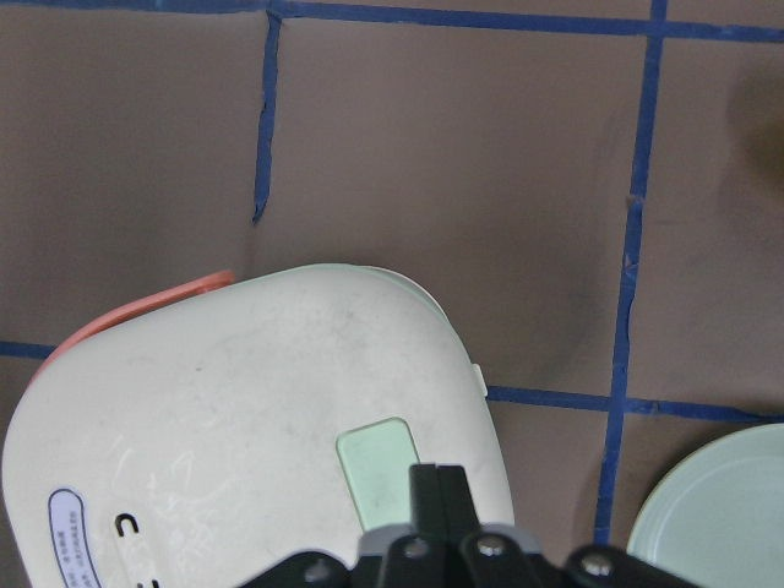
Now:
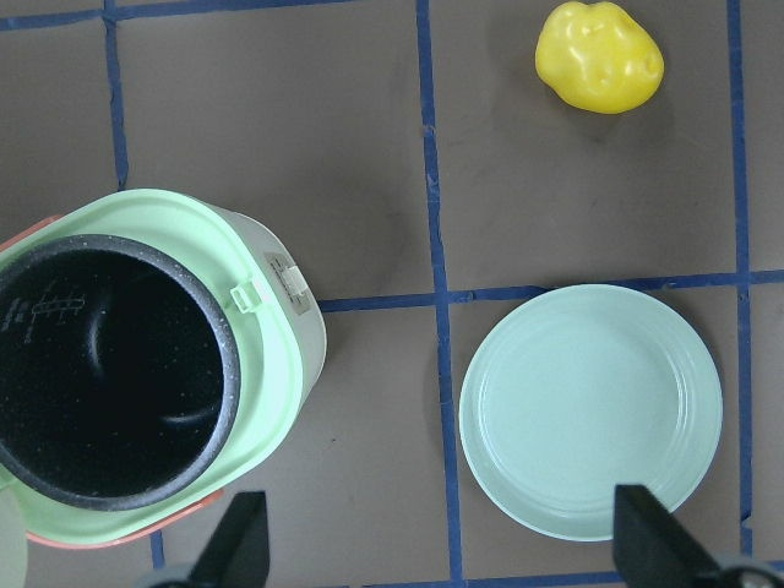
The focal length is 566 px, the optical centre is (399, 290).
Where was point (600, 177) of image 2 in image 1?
out of view
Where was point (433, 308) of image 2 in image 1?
[604, 414]
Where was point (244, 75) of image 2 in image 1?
[424, 104]
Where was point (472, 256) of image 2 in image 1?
[664, 360]
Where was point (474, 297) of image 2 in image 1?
[658, 409]
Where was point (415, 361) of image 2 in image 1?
[572, 475]
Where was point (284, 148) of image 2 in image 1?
[457, 198]
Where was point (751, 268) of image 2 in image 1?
out of view
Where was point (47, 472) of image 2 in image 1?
out of view
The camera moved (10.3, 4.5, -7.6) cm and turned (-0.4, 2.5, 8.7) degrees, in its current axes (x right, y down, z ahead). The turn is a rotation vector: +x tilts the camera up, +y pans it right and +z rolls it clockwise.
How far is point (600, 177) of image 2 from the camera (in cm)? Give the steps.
In image 1: out of view, so can't triangulate
Depth by eye ≈ 44.5 cm
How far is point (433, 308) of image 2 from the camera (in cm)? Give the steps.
In image 1: (604, 414)
Lens distortion: small
With the camera's turn undone = (604, 414) rotated by (0.4, -2.5, -8.7) degrees = (592, 378)
Parallax in x = 592 - 433 = 159 px
Pixels from centre = 592 - 399 = 193 px
Depth = (focal length * move right - pixels from centre * move ahead) / parallax = (566 * 10.3 - 193 * (-7.6)) / 159 = (5829.8 - (-1466.8)) / 159 = 7296.6 / 159 = 45.9 cm
